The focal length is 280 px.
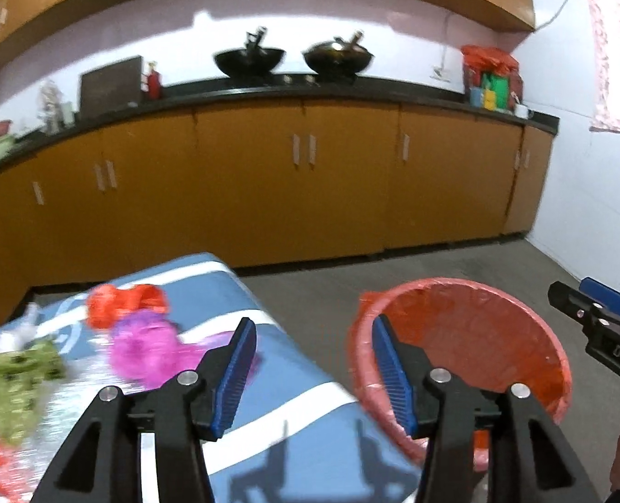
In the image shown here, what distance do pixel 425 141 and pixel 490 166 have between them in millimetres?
431

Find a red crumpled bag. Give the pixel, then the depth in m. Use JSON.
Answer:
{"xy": [126, 302], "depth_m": 0.236}

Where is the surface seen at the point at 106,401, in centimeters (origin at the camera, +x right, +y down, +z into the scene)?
(-5.7, 4.2, 5.5)

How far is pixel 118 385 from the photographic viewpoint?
7.39 inches

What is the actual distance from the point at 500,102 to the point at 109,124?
204.1 cm

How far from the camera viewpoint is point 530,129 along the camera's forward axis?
1051mm

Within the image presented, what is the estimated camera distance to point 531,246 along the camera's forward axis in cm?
142.6

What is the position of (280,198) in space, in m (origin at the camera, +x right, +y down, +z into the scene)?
(-0.112, -0.200, 1.041)

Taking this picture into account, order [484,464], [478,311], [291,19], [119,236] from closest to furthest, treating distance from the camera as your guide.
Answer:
[484,464], [478,311], [119,236], [291,19]

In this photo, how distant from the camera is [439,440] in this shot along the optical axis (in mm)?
49

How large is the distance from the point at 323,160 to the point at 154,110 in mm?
640

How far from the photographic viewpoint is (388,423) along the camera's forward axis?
20.3 cm

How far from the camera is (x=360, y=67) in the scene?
1026 mm

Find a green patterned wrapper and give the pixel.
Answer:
(10,379)

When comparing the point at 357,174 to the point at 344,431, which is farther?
the point at 357,174

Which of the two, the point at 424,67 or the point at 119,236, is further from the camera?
the point at 424,67

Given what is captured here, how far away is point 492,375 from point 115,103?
1782mm

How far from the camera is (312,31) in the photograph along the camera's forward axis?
1.165 meters

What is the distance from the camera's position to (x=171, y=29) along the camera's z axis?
998mm

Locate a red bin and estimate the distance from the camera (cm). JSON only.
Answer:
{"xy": [467, 347], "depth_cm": 38.6}

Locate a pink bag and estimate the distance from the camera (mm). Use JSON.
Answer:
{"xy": [147, 352], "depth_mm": 193}
